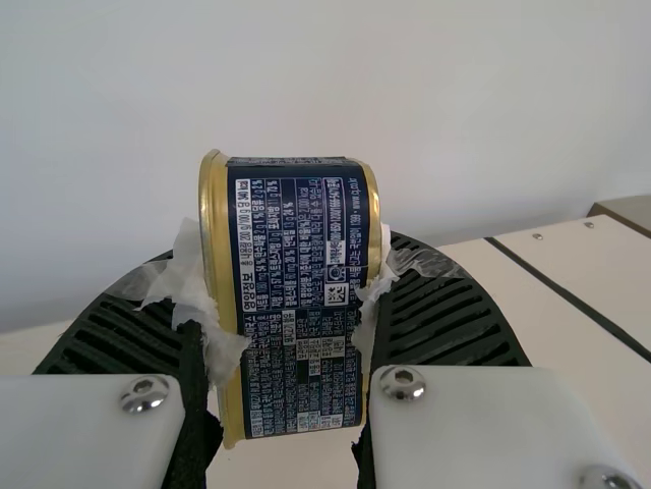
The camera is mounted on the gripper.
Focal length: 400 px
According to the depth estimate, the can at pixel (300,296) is ten centimetres from the camera.
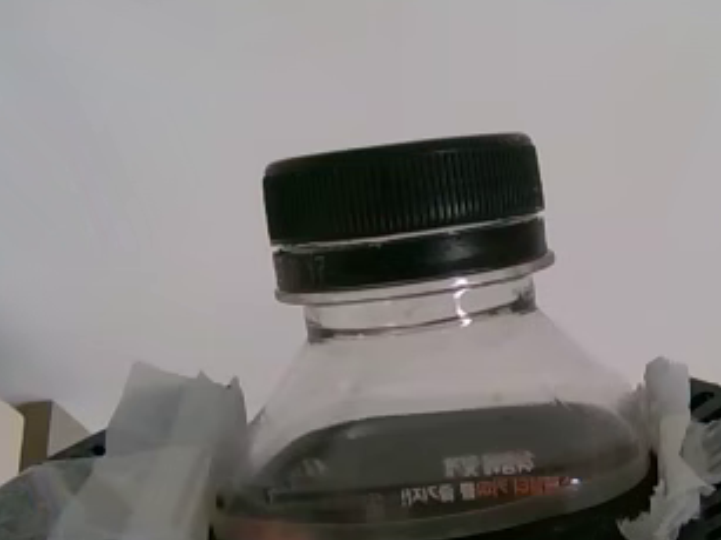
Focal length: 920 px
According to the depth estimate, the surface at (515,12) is fifty-four centimetres from the camera.
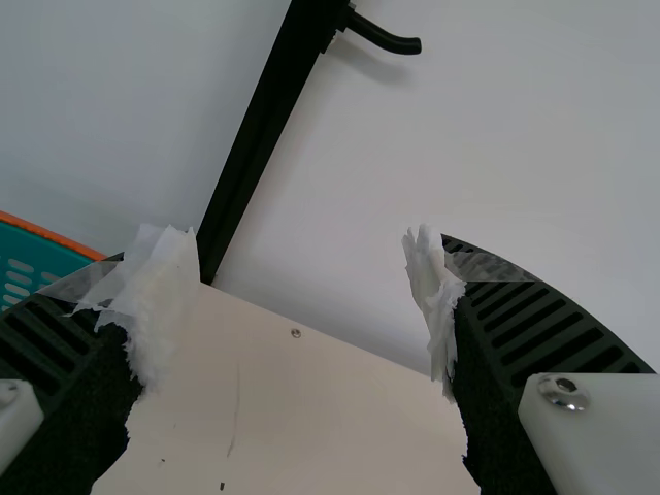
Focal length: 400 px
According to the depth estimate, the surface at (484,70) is forty-two centimetres from the camera.
